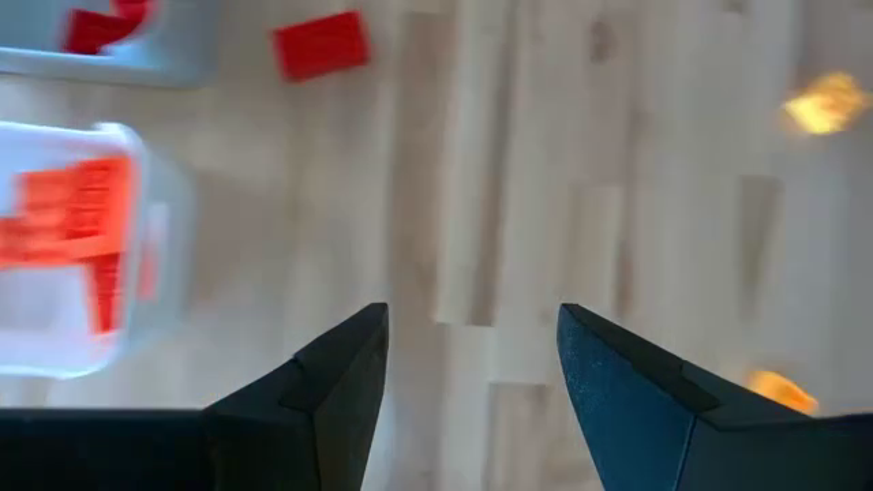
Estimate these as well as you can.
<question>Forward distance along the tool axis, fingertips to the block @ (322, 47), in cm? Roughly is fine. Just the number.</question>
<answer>24</answer>
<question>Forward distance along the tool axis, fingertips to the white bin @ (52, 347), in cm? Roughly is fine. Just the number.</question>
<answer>16</answer>
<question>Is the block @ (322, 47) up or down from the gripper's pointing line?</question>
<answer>up</answer>
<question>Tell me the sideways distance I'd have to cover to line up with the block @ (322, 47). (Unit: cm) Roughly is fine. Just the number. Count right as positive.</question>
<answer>-9</answer>
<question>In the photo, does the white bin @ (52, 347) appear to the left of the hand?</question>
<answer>yes</answer>
